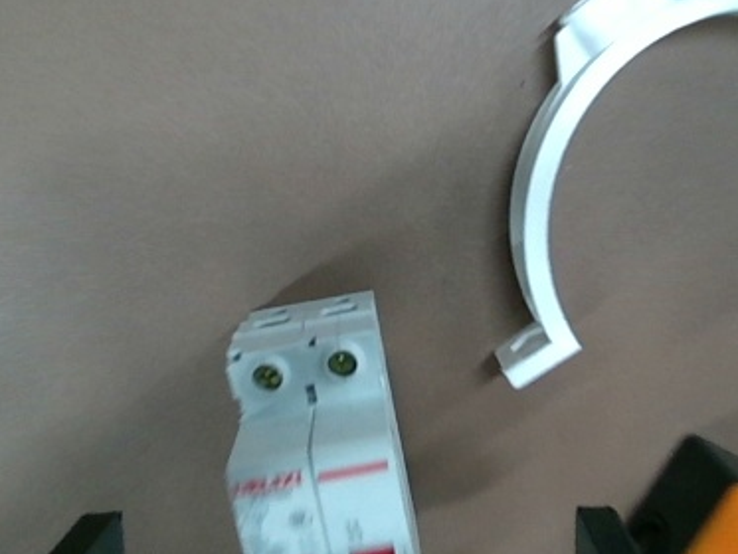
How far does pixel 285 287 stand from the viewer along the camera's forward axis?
0.709ft

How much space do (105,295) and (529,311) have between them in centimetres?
11.9

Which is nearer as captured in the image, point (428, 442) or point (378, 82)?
point (378, 82)

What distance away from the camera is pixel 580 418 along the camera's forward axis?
22.7 centimetres

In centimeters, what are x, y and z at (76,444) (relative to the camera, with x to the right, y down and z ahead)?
(-8.5, 4.8, 22.7)

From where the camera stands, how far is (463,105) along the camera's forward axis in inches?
8.01

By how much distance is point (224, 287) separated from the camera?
216 mm

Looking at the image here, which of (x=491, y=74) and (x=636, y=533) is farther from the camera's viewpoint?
(x=636, y=533)

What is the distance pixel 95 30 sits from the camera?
0.648ft

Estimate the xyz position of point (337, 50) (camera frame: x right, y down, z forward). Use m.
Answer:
(-0.008, -0.060, 0.199)

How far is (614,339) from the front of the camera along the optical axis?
0.726ft

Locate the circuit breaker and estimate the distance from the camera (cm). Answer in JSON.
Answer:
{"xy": [321, 471], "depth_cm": 16.3}

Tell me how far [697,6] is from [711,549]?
139 mm

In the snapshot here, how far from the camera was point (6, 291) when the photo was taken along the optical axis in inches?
8.46

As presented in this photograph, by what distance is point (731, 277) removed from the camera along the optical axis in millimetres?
217

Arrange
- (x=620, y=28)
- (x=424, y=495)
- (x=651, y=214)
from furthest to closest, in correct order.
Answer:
1. (x=424, y=495)
2. (x=651, y=214)
3. (x=620, y=28)

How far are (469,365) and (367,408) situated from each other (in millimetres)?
57

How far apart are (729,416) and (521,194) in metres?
0.099
